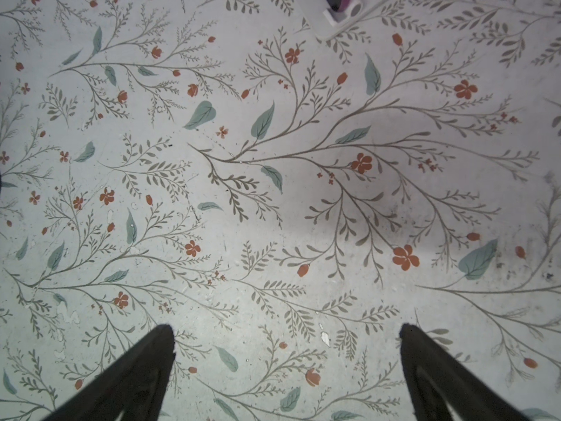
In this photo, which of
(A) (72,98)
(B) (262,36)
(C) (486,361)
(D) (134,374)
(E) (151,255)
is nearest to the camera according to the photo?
(D) (134,374)

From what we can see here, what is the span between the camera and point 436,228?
0.571 ft

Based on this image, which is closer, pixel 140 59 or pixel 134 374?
pixel 134 374

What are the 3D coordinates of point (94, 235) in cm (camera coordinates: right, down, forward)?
(-18.5, 2.3, 24.1)

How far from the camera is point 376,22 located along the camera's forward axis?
0.185m

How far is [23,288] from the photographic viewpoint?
10.20 inches

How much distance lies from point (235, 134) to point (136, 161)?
0.104 m

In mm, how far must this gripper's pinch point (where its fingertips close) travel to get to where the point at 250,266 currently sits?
113

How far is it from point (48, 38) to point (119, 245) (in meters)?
0.227

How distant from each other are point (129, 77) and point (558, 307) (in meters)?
0.396

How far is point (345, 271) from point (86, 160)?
27.2 cm

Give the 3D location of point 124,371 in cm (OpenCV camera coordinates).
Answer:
(-4.5, 4.4, 7.1)

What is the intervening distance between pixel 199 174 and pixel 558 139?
0.277m

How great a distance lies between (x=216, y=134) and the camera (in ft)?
0.703

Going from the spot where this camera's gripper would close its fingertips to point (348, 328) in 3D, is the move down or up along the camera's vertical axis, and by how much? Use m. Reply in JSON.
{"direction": "down", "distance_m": 0.039}

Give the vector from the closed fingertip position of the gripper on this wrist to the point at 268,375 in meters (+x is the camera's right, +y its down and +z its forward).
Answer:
(-0.012, 0.081, 0.105)

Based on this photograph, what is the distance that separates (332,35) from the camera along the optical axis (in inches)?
7.36

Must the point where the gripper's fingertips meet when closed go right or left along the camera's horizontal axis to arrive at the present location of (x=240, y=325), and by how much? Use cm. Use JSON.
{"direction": "left", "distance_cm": 3.6}

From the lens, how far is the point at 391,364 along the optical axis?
18.0 centimetres

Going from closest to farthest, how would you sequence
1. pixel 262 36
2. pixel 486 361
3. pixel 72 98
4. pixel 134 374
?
pixel 134 374 < pixel 486 361 < pixel 262 36 < pixel 72 98

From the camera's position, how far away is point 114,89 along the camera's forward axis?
9.38 inches

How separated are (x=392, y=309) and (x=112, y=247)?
0.259m

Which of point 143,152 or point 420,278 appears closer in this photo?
point 420,278

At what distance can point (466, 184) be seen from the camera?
170 millimetres

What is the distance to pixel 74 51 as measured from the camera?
0.818ft

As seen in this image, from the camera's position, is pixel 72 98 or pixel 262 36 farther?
pixel 72 98

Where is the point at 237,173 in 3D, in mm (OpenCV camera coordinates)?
(-38, -31, 209)
